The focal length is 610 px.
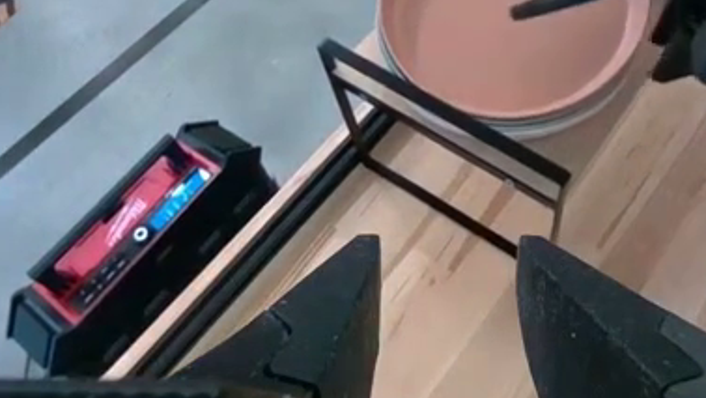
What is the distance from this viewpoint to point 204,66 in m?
1.863

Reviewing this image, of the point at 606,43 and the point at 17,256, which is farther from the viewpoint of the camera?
the point at 17,256

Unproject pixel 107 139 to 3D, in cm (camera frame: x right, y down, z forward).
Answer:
(-70.2, -17.5, 179.0)

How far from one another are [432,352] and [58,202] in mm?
1488

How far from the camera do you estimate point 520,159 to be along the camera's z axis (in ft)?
1.174

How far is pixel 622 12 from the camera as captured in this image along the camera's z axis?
388 mm

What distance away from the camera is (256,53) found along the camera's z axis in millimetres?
1852

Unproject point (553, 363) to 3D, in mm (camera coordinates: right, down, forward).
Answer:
(29, 24, 88)

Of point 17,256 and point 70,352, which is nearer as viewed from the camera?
point 70,352

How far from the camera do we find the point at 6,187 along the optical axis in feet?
5.794

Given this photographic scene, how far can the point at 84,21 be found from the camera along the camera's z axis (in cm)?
205.9

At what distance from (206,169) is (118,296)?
0.274m

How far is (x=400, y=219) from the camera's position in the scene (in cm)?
55.8

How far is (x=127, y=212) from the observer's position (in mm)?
1164

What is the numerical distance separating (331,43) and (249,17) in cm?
160.7

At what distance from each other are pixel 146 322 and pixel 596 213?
924mm

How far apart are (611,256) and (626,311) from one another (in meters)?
0.471

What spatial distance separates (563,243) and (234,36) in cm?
159.3

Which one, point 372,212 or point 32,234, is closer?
point 372,212

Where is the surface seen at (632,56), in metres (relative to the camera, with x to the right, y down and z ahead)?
(0.182, -0.092, 0.375)

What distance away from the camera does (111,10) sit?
6.767 ft

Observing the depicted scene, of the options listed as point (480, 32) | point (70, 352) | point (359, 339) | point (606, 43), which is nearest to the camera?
point (359, 339)

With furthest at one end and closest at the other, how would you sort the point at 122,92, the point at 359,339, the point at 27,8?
the point at 27,8 > the point at 122,92 > the point at 359,339
